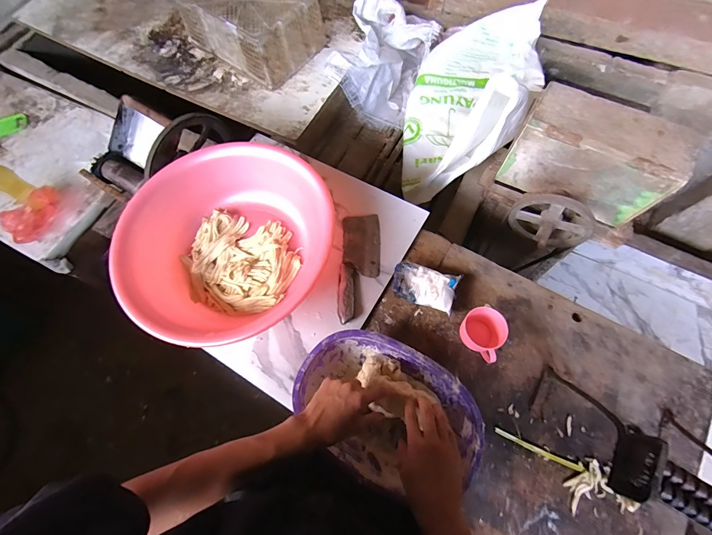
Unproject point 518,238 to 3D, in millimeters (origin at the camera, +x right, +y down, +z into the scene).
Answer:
(556, -100, 1131)

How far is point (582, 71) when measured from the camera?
4.242ft

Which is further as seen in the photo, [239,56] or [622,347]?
[239,56]

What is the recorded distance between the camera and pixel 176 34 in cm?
139.3

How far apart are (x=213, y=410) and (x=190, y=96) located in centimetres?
127.4

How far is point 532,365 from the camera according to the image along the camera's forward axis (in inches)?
24.60

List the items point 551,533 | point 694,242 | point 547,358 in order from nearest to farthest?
point 551,533, point 547,358, point 694,242

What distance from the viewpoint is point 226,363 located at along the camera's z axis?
0.615 m

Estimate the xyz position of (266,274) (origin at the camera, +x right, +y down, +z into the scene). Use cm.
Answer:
(-18.3, 1.4, 67.6)

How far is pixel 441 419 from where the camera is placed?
48.6 centimetres

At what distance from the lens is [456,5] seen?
134.4 centimetres

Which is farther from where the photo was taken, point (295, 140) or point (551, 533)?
point (295, 140)

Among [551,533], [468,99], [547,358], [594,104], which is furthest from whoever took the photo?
[468,99]

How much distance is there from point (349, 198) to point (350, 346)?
359mm

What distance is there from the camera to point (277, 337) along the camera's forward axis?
25.55 inches

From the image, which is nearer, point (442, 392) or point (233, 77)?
point (442, 392)

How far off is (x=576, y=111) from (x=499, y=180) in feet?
0.808

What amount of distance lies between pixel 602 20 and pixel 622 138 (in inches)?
32.61

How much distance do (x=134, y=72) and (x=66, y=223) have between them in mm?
672

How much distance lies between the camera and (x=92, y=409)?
4.549 feet

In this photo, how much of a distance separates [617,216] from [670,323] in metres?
1.051

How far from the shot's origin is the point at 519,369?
2.048ft

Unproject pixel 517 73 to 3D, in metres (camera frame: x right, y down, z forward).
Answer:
(0.571, -0.686, 1.172)
